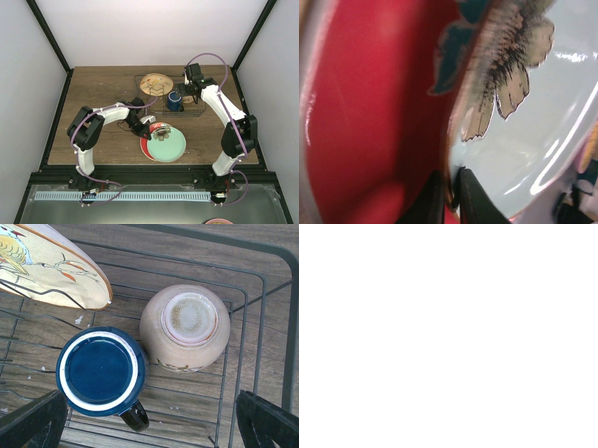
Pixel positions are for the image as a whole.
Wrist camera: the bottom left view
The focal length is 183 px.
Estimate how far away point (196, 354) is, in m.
0.190
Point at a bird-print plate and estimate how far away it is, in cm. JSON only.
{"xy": [51, 266], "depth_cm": 18.8}
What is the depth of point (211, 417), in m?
0.253
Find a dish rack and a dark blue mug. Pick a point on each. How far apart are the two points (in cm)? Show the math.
Dish rack: at (292, 317), depth ≈ 16.1 cm
Dark blue mug: at (98, 371), depth ≈ 16.2 cm
Gap across the image ≈ 18.0 cm
Depth gap = 16.2 − 16.1 = 0.1 cm
Straight-line distance = √(gap across the image² + depth gap²) = √(18.0² + 0.1²) = 18.0 cm
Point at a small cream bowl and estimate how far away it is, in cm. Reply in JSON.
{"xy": [184, 326], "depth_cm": 18.6}
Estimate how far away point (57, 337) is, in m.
0.271
